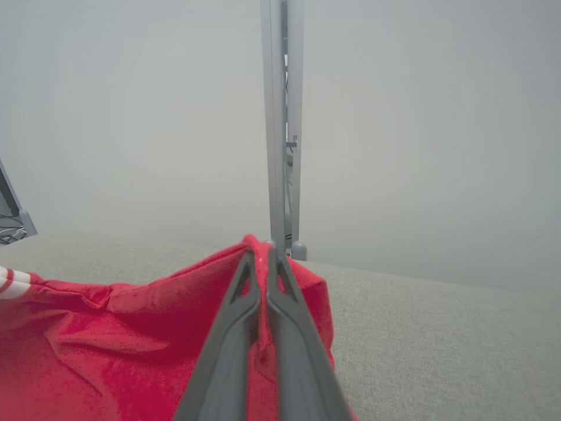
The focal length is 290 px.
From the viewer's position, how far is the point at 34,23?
68.4 centimetres

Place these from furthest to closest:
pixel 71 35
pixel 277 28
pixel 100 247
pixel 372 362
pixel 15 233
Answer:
pixel 15 233
pixel 71 35
pixel 277 28
pixel 100 247
pixel 372 362

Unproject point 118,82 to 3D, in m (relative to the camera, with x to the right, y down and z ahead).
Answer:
(-0.392, -0.310, 0.688)

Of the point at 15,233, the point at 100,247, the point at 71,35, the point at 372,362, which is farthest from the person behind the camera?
the point at 15,233

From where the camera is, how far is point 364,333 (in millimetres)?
295

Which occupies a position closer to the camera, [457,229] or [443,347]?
[443,347]

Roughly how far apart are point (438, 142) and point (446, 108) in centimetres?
5.9

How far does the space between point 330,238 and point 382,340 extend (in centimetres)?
42.7

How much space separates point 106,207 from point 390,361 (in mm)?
908

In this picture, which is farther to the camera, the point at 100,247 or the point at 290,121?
the point at 290,121

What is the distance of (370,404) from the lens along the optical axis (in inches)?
8.80

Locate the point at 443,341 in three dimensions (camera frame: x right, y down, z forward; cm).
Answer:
(16.4, 13.2, 29.1)

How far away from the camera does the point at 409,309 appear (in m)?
0.34

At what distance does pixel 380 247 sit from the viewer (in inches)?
26.75

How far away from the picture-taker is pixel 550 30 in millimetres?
458

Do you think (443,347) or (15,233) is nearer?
(443,347)

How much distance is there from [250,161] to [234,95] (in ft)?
0.46

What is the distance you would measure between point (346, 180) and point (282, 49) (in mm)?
288

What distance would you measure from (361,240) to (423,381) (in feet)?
1.49

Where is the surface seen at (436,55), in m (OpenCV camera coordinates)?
(0.258, -0.256, 0.513)

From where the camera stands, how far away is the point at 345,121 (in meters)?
0.60

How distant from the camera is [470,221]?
59.9 centimetres

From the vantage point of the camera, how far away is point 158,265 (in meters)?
0.42
